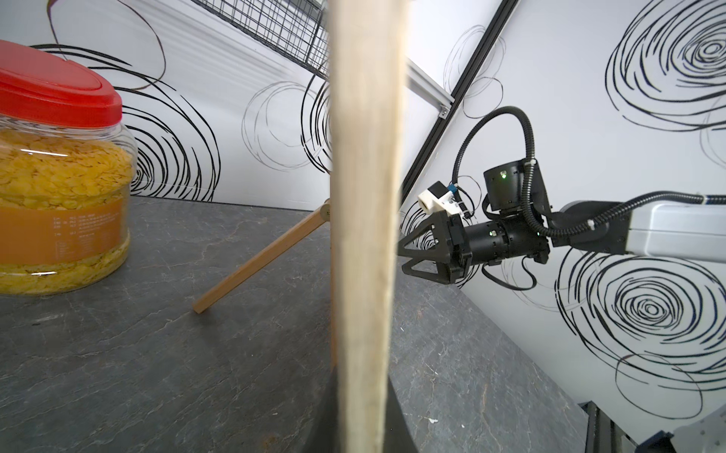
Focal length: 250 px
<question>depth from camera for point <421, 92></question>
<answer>It's roughly 73.7 centimeters from the lens.</answer>
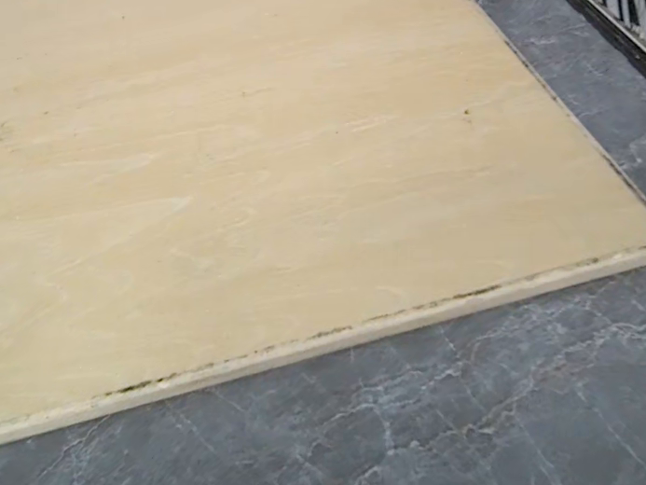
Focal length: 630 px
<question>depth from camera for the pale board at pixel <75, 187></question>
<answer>It's roughly 26.3 centimeters from the lens.</answer>
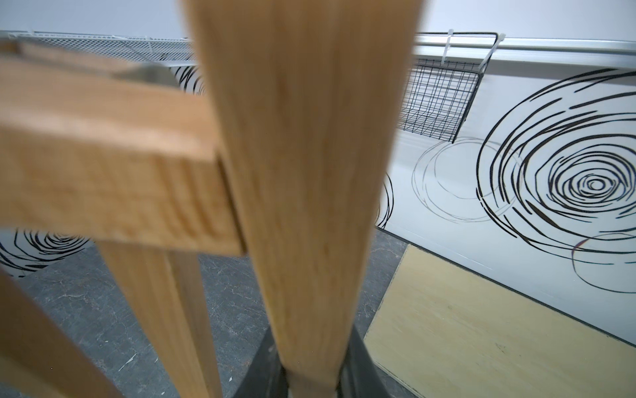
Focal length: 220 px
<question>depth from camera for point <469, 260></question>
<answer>It's roughly 54.7 centimeters from the lens.</answer>
